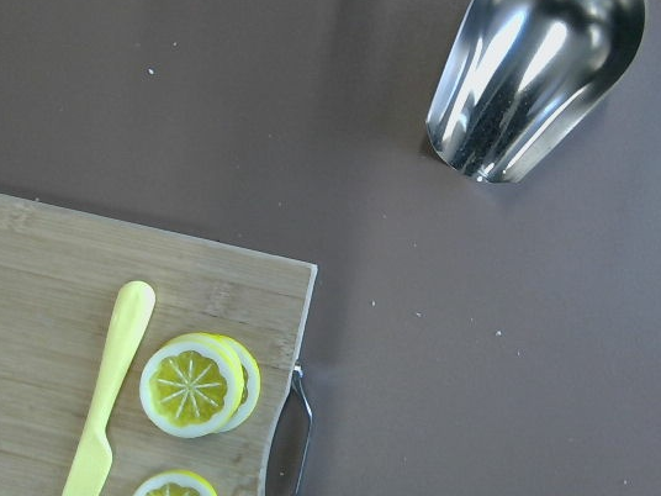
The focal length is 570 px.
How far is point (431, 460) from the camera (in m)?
0.354
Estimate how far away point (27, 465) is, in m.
0.349
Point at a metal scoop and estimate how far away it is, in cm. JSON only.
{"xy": [550, 32], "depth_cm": 33.2}
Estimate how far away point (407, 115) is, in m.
0.358
